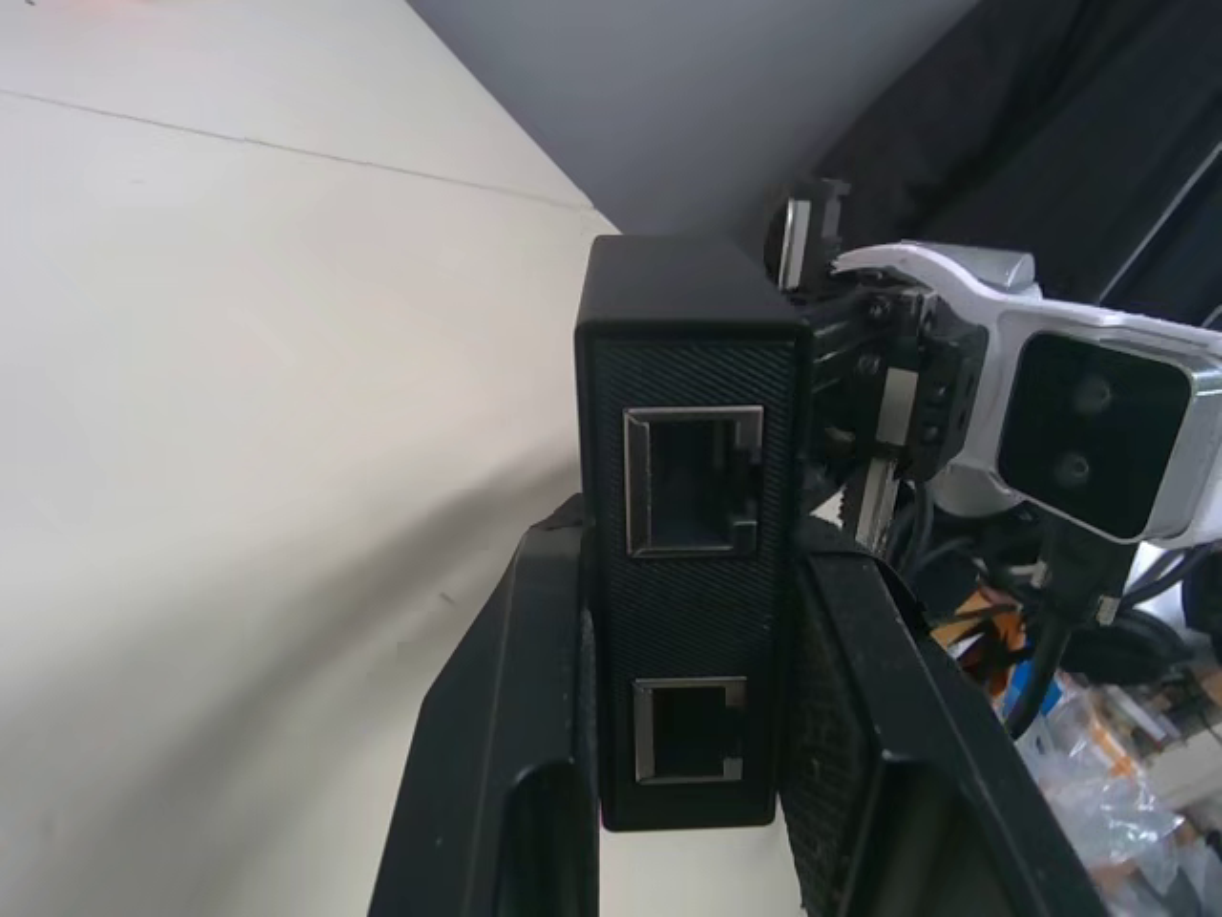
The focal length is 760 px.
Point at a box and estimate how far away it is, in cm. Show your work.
Position in the image: (694, 516)
Edges: (589, 533), (791, 533)
Size in pixels = 791 - 589 = 202 px
Actual size ≈ 2.0 cm
Distance = focal length × actual size / size in pixels = 760 × 2.0 / 202 = 7.5 cm
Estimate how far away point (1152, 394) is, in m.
0.14
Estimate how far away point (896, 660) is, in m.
0.07
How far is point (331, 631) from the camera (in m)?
0.20
